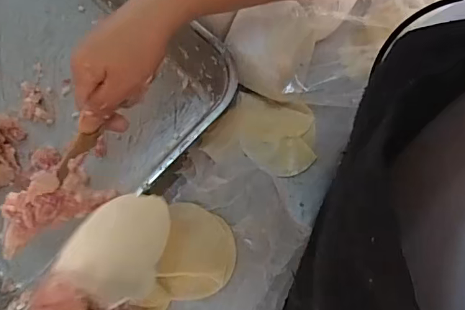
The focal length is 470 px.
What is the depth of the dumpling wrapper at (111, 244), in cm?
31.7
